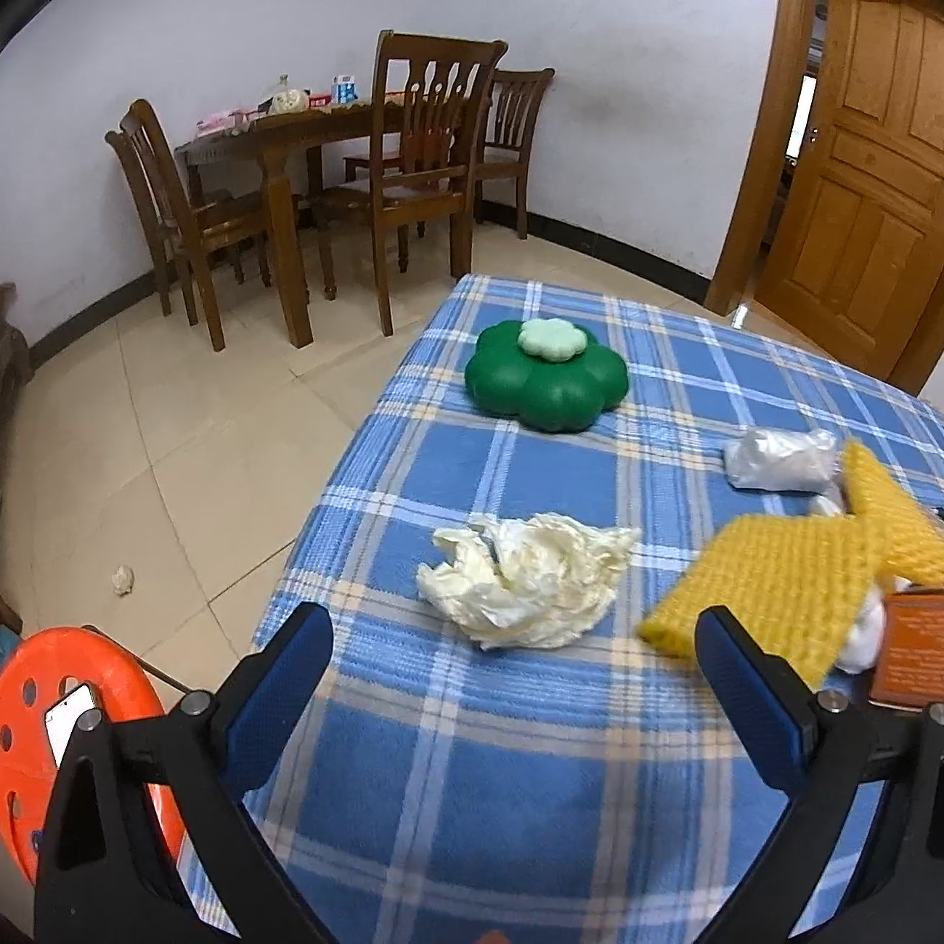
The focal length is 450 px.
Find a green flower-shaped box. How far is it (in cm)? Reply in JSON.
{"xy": [507, 381], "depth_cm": 23.0}
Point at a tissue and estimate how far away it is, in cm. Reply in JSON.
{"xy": [535, 582], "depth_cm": 14.1}
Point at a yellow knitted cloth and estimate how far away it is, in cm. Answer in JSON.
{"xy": [866, 493], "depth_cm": 14.7}
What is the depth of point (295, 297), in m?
1.132
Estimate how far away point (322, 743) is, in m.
0.126
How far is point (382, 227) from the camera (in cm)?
104.5
